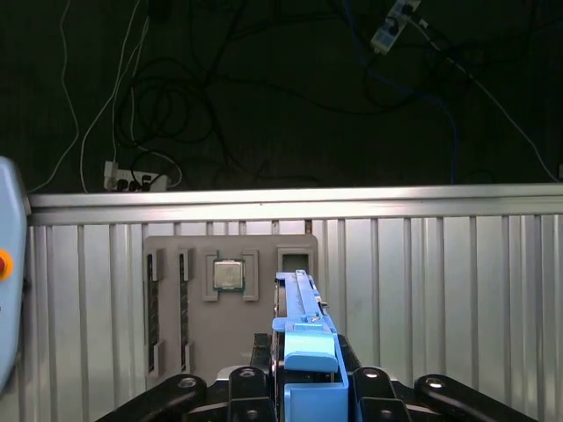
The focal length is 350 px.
1. So how far away from us is the grey fixture tray located at <229, 308> in this picture?
41.0 centimetres
2. What is the true 3D distance from the square chip located at <229, 275> to the spot at <513, 89>?
133.5 centimetres
3. Need depth of the spot at <381, 359> from the camera.
41.8 centimetres
